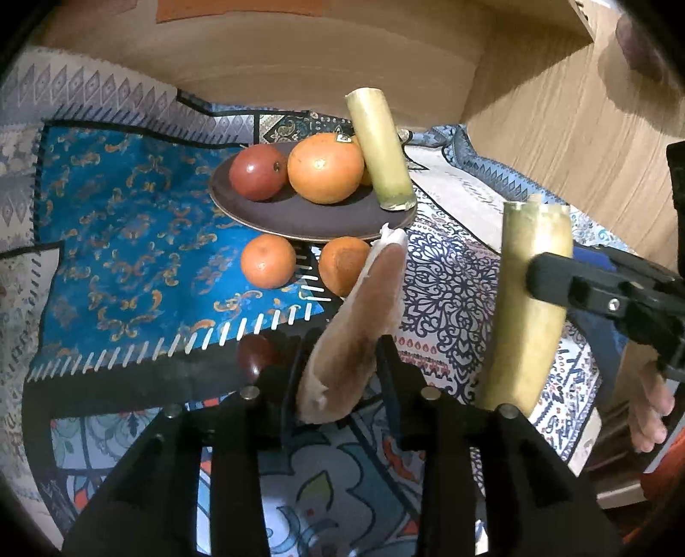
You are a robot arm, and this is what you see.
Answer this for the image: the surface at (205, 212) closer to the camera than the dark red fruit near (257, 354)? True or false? False
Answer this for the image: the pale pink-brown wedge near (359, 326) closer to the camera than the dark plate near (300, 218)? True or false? True
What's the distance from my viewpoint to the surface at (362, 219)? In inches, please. Looks like 8.7 inches.
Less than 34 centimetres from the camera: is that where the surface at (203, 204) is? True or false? True
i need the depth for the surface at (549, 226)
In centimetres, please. Roughly 8.0 centimetres from the viewpoint.
